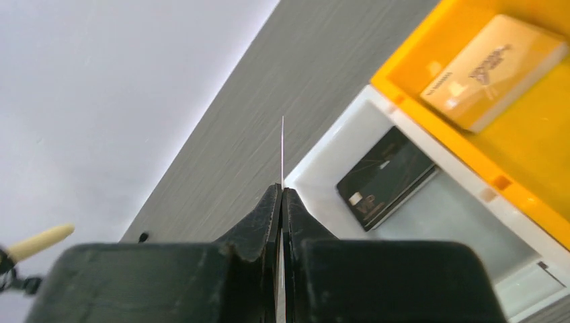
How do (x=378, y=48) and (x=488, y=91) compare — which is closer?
(x=488, y=91)

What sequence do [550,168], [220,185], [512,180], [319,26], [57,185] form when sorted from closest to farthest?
[512,180] → [550,168] → [319,26] → [220,185] → [57,185]

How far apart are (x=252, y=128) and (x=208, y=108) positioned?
0.174m

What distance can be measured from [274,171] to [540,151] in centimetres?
28.6

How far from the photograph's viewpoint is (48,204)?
640 mm

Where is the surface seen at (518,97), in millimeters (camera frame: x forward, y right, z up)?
(223, 180, 50)

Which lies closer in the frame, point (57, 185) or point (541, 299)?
point (541, 299)

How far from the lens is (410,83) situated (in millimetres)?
245

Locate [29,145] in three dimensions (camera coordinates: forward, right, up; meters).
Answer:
(0.534, -0.478, 0.031)

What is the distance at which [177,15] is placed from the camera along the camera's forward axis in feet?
1.576

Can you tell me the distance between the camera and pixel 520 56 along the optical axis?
0.694 ft

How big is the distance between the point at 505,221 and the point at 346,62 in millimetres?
268

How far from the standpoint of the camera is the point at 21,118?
49.8 cm

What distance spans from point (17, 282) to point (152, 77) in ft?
1.326

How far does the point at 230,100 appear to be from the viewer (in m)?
0.542

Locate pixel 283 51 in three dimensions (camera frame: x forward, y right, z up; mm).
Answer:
(461, -4, 177)

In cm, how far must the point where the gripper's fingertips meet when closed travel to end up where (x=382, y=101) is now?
12.6

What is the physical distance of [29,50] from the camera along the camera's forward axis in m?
0.437

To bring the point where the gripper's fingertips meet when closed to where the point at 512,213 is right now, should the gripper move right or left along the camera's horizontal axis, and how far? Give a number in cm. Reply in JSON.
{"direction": "right", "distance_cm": 12.4}

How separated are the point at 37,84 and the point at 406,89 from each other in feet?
1.844

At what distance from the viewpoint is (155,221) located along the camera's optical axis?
648mm

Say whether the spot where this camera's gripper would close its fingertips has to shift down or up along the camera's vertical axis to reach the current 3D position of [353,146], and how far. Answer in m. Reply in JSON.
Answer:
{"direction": "up", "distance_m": 0.032}

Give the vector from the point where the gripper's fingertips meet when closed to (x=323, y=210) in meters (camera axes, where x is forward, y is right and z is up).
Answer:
(0.115, 0.037, -0.027)

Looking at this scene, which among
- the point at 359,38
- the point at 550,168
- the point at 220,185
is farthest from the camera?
the point at 220,185

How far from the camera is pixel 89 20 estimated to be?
17.28 inches

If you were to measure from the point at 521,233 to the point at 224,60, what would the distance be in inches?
21.00

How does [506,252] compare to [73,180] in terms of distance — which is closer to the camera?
[506,252]
